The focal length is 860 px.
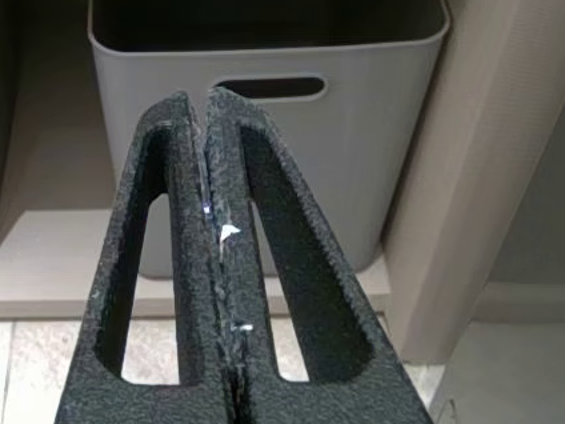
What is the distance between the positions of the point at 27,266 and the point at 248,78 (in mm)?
343

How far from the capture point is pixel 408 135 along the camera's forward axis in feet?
2.31

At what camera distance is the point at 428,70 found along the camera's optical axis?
25.37 inches

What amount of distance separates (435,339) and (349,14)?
0.31 meters

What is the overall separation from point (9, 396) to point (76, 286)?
0.12m

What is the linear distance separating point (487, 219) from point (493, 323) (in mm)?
108

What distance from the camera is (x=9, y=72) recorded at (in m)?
0.92

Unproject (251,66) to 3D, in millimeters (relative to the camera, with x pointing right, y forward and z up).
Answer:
(-24, 612, 104)

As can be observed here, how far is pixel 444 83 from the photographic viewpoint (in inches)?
25.99

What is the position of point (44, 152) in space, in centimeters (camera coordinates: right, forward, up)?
(-26.0, 91.8, 6.5)

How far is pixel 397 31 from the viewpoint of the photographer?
0.72 meters

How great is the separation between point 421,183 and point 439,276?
3.15 inches

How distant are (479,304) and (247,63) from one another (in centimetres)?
22.7

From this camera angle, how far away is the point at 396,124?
0.69 m

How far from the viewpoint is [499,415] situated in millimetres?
594

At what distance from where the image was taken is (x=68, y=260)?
840 millimetres

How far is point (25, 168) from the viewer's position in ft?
2.96

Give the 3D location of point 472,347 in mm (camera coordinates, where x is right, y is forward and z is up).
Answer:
(127, 641, -92)
